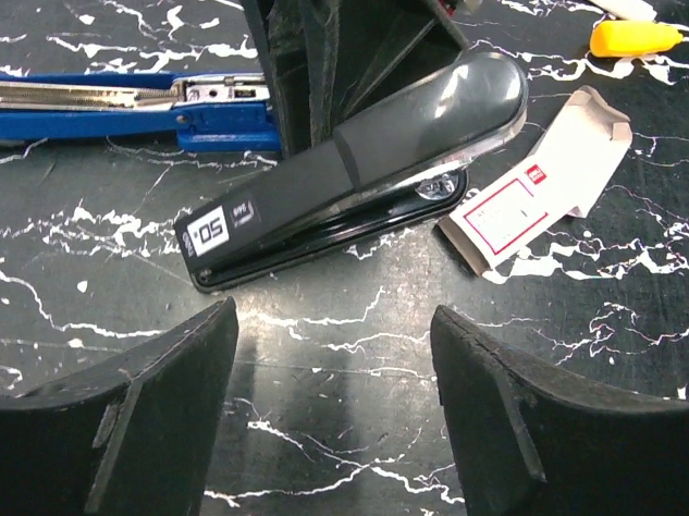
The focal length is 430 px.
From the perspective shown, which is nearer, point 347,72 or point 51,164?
point 347,72

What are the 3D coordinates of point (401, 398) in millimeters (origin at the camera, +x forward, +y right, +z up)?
(209, 28, -69)

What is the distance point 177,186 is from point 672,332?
0.933 feet

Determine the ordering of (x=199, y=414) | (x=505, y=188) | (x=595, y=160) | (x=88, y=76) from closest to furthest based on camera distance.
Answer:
(x=199, y=414) → (x=88, y=76) → (x=505, y=188) → (x=595, y=160)

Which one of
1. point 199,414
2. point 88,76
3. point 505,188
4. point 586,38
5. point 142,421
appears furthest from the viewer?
point 586,38

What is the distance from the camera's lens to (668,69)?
29.6 centimetres

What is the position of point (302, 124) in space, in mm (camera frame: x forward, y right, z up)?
(193, -19, 60)

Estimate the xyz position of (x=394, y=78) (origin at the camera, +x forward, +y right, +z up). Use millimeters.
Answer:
(168, 20, 70)

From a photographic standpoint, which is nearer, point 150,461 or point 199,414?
point 150,461

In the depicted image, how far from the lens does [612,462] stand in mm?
53

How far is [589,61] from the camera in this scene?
0.287 meters

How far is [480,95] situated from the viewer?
0.125m

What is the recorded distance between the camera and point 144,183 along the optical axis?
218 mm

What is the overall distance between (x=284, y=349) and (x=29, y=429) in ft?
0.520

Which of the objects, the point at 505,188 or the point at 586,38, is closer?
the point at 505,188

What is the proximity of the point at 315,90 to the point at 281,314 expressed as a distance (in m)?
0.107

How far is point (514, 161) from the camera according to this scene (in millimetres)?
256

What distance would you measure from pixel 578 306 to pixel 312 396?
0.505 feet

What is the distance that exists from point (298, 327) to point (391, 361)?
4.9 cm

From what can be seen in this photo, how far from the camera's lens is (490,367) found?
0.299 ft

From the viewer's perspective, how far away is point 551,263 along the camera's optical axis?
9.51 inches

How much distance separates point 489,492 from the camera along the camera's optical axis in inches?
3.59

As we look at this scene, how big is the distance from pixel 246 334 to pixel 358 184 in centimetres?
10.2
